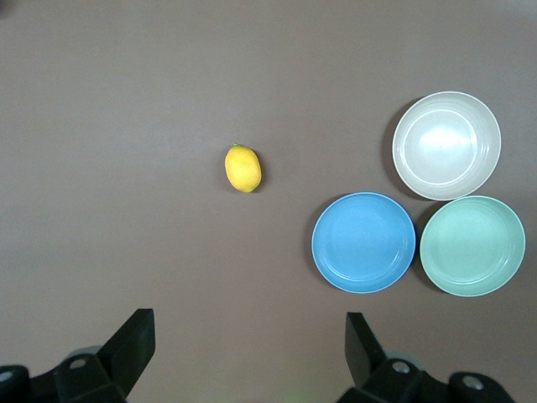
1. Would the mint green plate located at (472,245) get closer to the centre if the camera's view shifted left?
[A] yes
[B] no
B
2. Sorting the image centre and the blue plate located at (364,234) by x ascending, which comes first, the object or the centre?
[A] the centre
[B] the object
A
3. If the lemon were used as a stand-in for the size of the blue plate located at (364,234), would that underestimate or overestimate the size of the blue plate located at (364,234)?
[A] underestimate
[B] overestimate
A
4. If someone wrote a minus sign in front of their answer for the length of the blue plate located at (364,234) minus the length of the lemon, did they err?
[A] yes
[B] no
A
